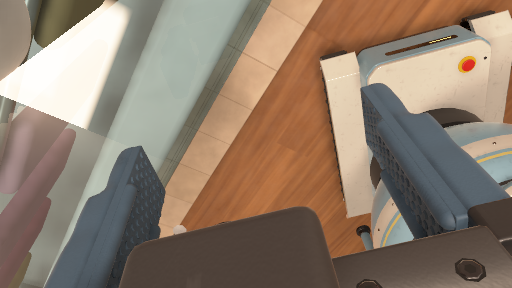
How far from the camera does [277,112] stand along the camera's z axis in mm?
1255

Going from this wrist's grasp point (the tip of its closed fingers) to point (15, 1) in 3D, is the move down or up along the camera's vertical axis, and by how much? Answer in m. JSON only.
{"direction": "up", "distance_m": 0.062}

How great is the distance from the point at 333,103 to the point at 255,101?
262mm

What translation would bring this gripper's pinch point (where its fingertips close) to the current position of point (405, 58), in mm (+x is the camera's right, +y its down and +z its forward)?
(401, -229, 801)

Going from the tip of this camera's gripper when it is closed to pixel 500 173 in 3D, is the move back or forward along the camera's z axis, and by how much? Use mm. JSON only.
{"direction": "forward", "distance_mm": 547}

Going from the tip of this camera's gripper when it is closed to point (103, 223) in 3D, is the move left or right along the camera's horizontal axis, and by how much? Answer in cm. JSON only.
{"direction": "left", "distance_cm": 5.0}

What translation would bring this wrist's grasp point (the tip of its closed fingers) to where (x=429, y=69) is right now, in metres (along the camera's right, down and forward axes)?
(0.472, -0.202, 0.815)

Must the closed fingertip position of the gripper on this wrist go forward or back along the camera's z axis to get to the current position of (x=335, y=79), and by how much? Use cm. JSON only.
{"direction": "forward", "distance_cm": 88.9}

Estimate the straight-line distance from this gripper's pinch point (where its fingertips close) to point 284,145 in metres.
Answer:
1.181

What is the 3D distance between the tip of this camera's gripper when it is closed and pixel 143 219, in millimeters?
56

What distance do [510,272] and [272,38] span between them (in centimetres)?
108.1

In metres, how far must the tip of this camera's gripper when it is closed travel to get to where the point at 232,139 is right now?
1.121

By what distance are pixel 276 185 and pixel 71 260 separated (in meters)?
1.347

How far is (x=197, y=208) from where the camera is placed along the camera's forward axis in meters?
1.481

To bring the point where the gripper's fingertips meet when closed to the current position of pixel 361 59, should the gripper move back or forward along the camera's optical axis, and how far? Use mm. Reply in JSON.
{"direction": "forward", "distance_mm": 888}

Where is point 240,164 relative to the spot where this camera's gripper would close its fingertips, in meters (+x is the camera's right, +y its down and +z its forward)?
(-0.059, 0.079, 1.212)

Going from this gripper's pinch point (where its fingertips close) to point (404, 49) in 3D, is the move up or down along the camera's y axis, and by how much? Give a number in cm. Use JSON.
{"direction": "up", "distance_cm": 26.2}

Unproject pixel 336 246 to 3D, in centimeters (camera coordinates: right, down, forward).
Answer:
(37.4, 47.6, 166.3)

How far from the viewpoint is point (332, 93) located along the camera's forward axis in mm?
1071

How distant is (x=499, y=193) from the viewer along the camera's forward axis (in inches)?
3.37
